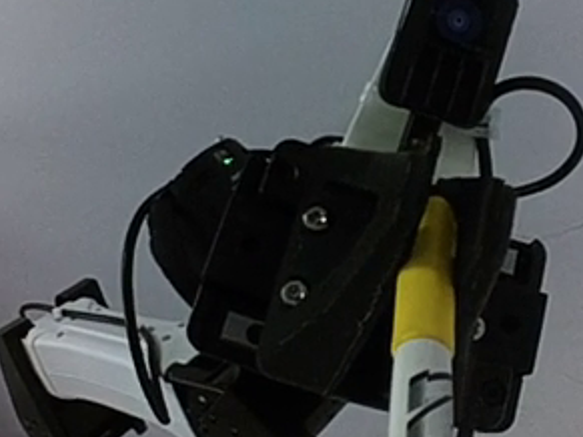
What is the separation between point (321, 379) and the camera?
17.3 centimetres

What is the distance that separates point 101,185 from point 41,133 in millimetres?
88

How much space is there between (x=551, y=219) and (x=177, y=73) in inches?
16.79

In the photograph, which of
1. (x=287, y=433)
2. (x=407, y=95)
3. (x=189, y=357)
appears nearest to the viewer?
(x=407, y=95)

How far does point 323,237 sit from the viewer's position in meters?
0.181

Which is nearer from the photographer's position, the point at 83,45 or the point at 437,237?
the point at 437,237

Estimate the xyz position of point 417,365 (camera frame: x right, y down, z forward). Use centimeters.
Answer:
(2.0, 2.4, 10.8)

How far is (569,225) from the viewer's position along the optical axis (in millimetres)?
705

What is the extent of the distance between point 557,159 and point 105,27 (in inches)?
19.84

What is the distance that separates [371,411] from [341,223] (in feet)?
1.952

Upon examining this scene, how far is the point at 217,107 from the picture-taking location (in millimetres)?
701

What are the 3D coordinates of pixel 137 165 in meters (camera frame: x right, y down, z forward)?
(-0.161, -0.052, 0.709)

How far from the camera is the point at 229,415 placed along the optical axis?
0.303 metres

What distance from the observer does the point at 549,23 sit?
0.683 metres

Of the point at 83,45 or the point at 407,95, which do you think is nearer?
the point at 407,95

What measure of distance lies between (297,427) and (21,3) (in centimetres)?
59.2

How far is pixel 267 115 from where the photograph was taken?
70.1cm

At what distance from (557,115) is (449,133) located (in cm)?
53.2

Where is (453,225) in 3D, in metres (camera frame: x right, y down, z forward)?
(0.033, 0.002, 0.140)

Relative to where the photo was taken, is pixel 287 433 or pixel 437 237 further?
pixel 287 433

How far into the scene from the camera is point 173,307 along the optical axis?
704mm

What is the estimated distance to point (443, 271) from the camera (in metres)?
0.129

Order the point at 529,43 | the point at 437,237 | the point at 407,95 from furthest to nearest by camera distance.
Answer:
the point at 529,43
the point at 407,95
the point at 437,237
